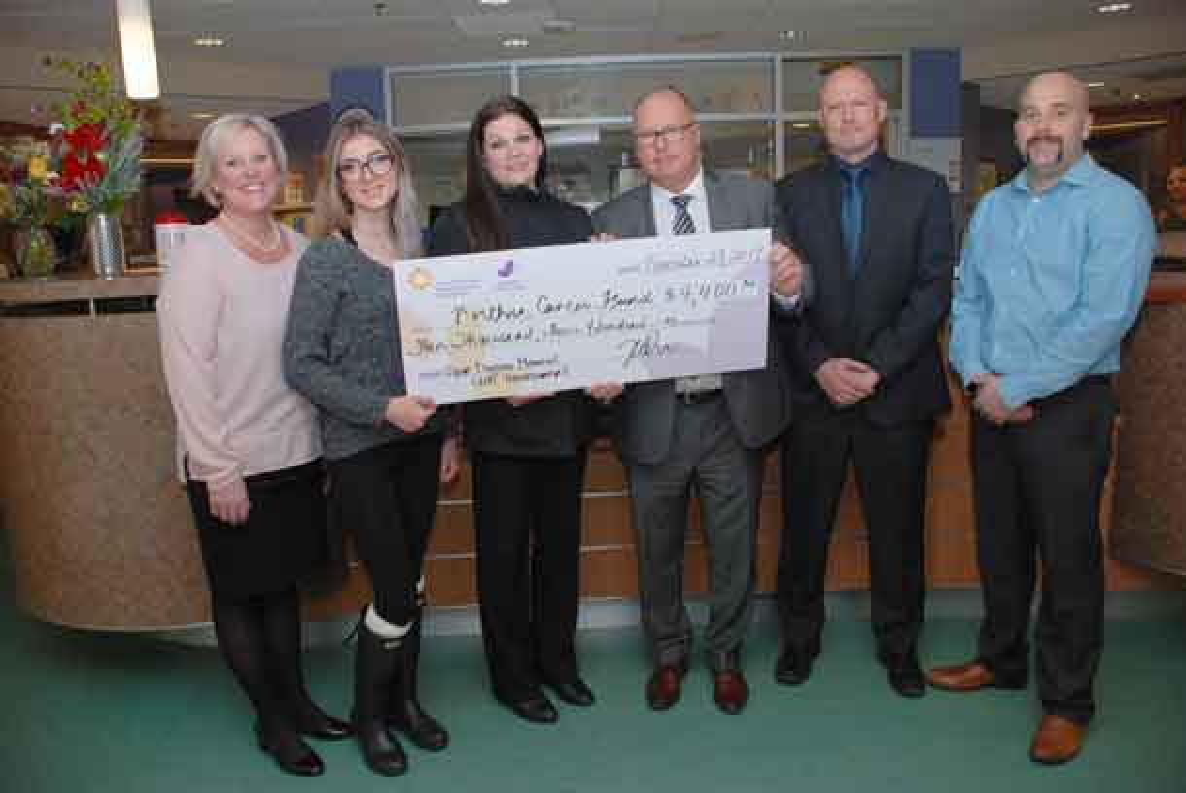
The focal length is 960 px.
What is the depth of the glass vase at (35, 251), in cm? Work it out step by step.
Edges: (34, 225), (34, 277)
Actual size: about 17.1 cm
Apparent size = 277 - 225 = 52 px
Depth = focal length * actual size / apparent size = 960 * 17.1 / 52 = 315.7 cm
